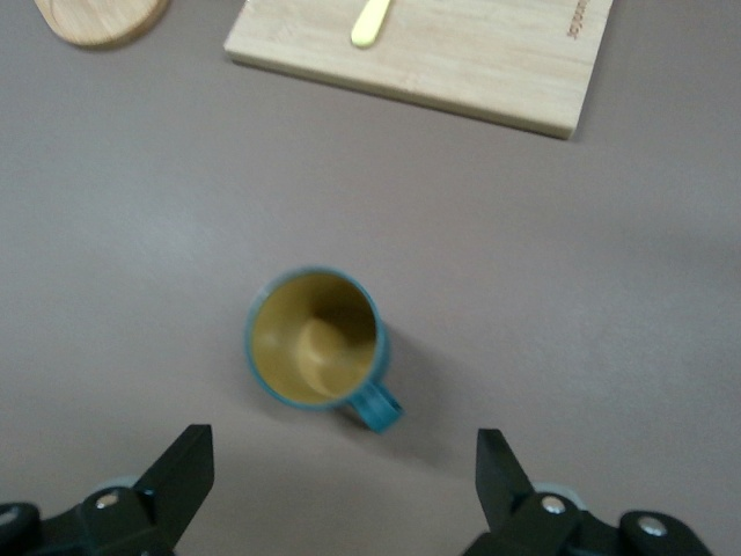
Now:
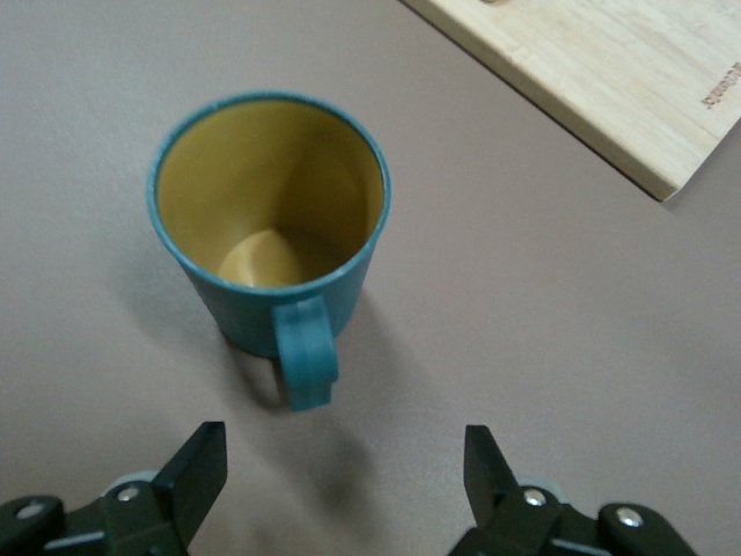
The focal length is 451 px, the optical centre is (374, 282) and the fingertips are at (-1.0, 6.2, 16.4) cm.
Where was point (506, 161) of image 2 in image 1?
[441, 172]
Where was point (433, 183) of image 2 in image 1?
[400, 218]
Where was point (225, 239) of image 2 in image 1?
[291, 345]
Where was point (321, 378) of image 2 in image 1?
[391, 420]
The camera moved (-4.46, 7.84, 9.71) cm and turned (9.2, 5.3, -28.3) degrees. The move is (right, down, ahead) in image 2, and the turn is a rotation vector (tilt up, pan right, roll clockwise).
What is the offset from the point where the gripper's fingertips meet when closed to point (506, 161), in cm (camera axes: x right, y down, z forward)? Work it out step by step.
In image 1: (441, 172)
Lens distortion: small
Corrected for the turn = (441, 172) rotated by (-9.2, -5.3, 28.3) degrees = (425, 278)
Parallax in y = 278 - 161 = 117 px
Pixels from centre = 278 - 282 = -4 px
Depth = (focal length · move down - pixels from centre · move ahead) / parallax = (451 · 7.84 - (-4) · 9.71) / 117 = (3535.84 - (-38.84)) / 117 = 3574.68 / 117 = 30.6 cm
Right of the camera = (x - centre x) · depth / focal length = (506 - 374) · 30.6 / 451 = 9.0 cm
Down from the camera = (y - centre y) · depth / focal length = (161 - 282) · 30.6 / 451 = -8.2 cm
From the fingertips = (right, down, depth) - fingertips = (9.0, -8.2, 30.6) - (-1.0, 6.2, 16.4) = (10.0, -14.4, 14.2) cm
Between the fingers? no
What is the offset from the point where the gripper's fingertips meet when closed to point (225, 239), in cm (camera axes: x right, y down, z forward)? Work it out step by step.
In image 1: (291, 345)
Lens distortion: small
Corrected for the turn = (291, 345) rotated by (-9.2, -5.3, 28.3) degrees = (206, 360)
Parallax in y = 360 - 239 = 121 px
Pixels from centre = 360 - 282 = 78 px
Depth = (focal length · move down - pixels from centre · move ahead) / parallax = (451 · 7.84 - 78 · 9.71) / 121 = (3535.84 - 757.38) / 121 = 2778.46 / 121 = 23.0 cm
Right of the camera = (x - centre x) · depth / focal length = (225 - 374) · 23.0 / 451 = -7.6 cm
Down from the camera = (y - centre y) · depth / focal length = (239 - 282) · 23.0 / 451 = -2.2 cm
From the fingertips = (right, down, depth) - fingertips = (-7.6, -2.2, 23.0) - (-1.0, 6.2, 16.4) = (-6.6, -8.4, 6.6) cm
Between the fingers? no
